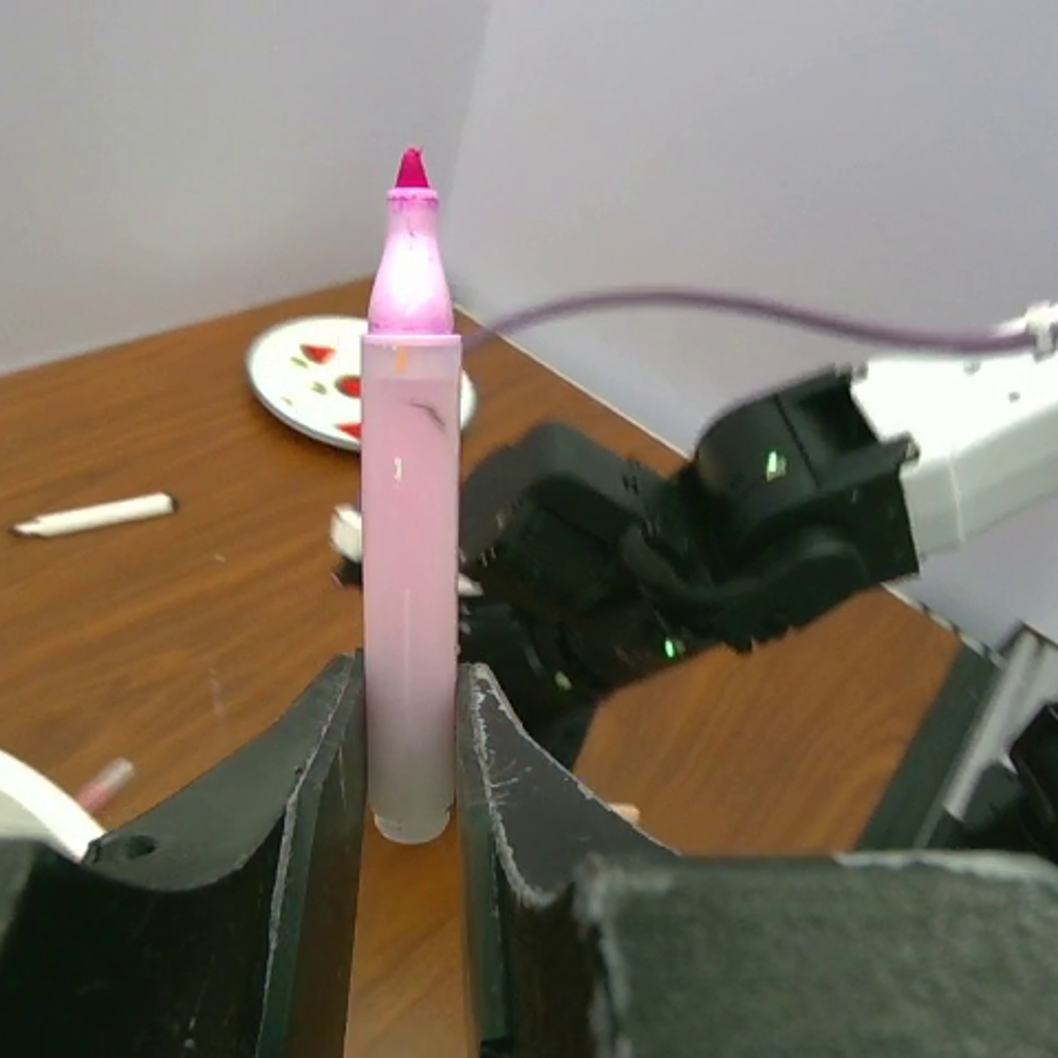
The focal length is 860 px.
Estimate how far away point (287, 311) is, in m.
0.87
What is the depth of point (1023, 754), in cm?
49.4
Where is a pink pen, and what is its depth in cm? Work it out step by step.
Pixel: (413, 342)
Edge pixels: (411, 150), (411, 843)
Size in the image = 843 - 150 = 693 px
Actual size ≈ 10.4 cm
Distance from the camera = focal length · actual size / size in the image = 860 · 10.4 / 693 = 12.9 cm
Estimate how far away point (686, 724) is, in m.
0.59
